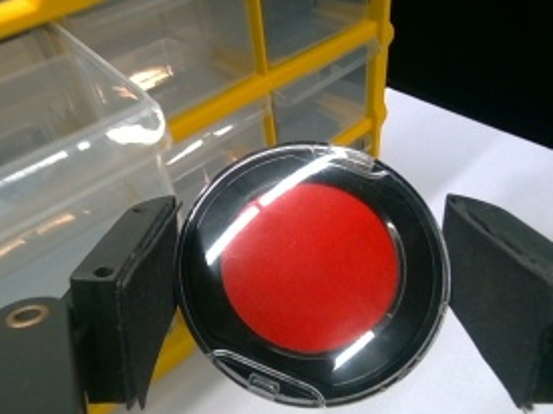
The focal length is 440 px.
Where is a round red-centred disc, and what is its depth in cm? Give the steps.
Location: (308, 256)
Edge pixels: (248, 205), (370, 328)
Span in pixels = √((370 − 248)² + (328 − 205)²) = 173 px
Actual span ≈ 3.3 cm
Distance = focal length × actual span ÷ span in pixels = 440 × 3.3 ÷ 173 = 8.4 cm
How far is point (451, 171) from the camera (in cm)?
53.2
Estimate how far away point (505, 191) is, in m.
0.498
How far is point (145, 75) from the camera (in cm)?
25.1
